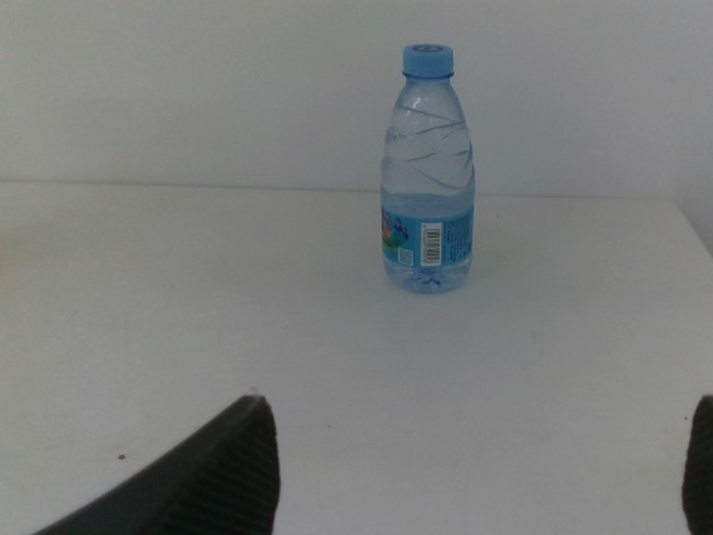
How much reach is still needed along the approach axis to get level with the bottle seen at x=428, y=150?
335 mm
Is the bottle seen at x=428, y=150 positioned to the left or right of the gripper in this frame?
Left
